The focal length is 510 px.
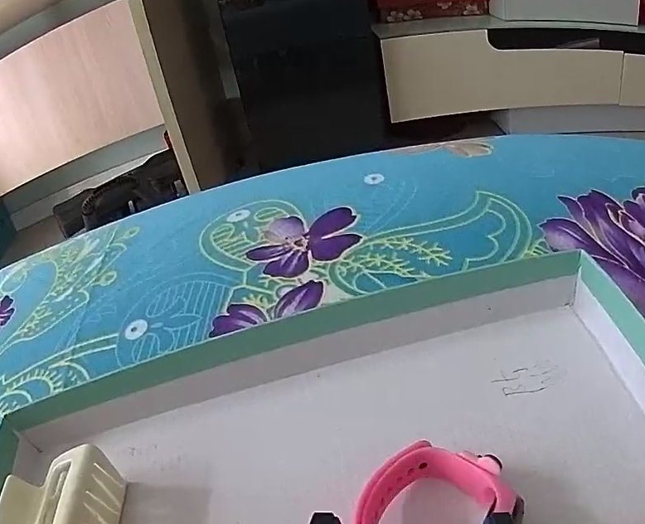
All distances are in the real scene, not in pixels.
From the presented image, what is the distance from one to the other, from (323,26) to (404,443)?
1099 mm

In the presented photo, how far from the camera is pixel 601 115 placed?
128.4cm

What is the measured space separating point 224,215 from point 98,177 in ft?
4.78

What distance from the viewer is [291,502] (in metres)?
0.17

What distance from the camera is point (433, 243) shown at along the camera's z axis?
27.4cm

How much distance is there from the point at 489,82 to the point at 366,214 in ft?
3.49

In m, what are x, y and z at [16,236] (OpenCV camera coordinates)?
(-1.118, -0.166, 1.634)

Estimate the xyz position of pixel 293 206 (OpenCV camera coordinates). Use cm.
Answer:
(-1.9, -3.7, 33.3)

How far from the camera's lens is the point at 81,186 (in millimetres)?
1607

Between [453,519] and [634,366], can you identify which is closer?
[453,519]

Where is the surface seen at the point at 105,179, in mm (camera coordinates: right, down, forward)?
(-732, -313, 1611)

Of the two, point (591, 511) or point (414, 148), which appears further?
point (414, 148)

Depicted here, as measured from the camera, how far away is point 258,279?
0.933 feet

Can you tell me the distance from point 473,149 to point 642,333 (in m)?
0.21

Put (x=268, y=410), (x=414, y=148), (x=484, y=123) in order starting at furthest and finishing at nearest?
(x=484, y=123)
(x=414, y=148)
(x=268, y=410)

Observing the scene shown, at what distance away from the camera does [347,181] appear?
0.34m

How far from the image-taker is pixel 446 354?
209 millimetres

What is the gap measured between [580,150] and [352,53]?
90.6 cm

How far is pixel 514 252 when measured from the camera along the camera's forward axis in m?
0.26

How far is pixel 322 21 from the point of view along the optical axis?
108.0cm

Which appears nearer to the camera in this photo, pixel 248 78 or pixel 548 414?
pixel 548 414

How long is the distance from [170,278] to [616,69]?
133.5 centimetres

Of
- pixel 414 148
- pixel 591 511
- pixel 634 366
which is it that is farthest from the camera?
pixel 414 148
